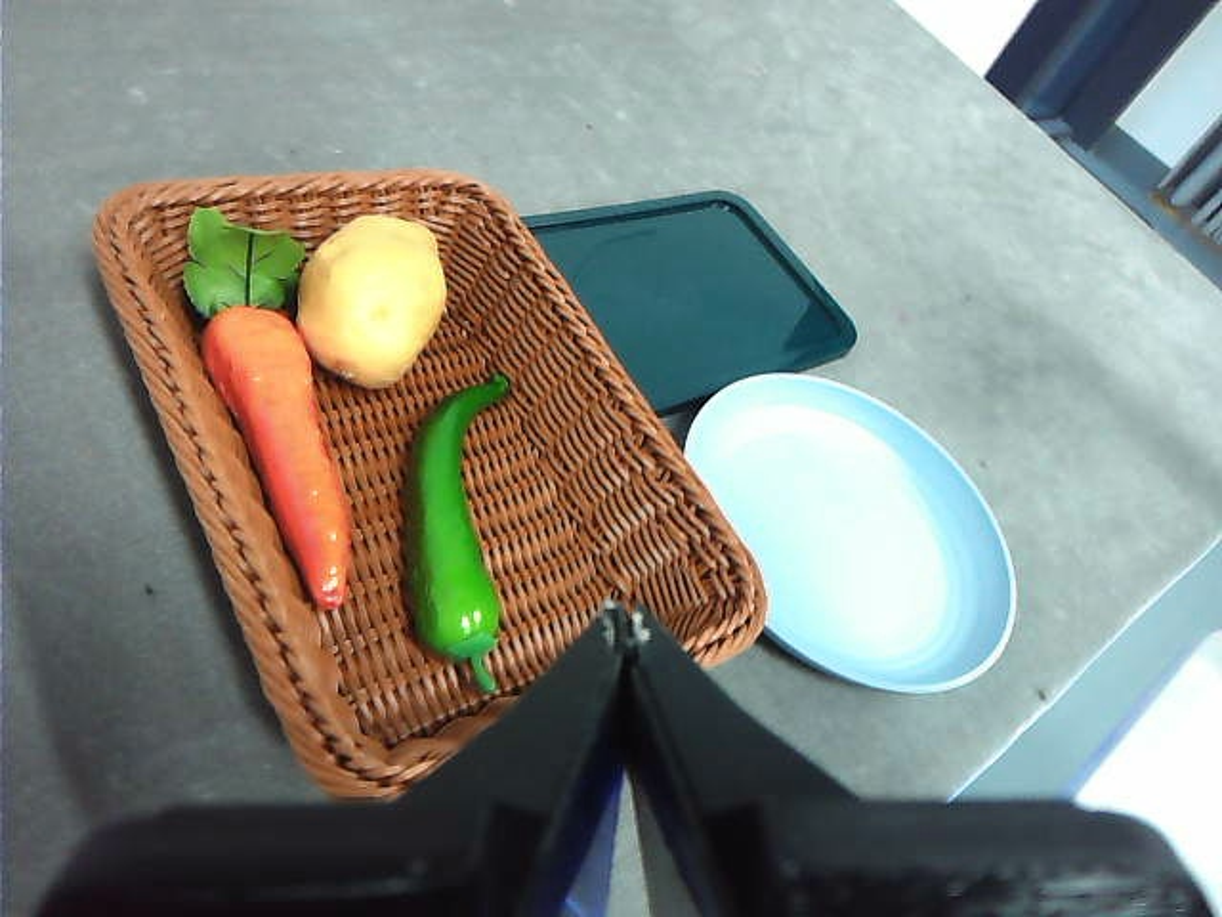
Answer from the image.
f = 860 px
the tan potato_width (centimetres)	6
farther from lens, the orange carrot or the brown wicker basket	brown wicker basket
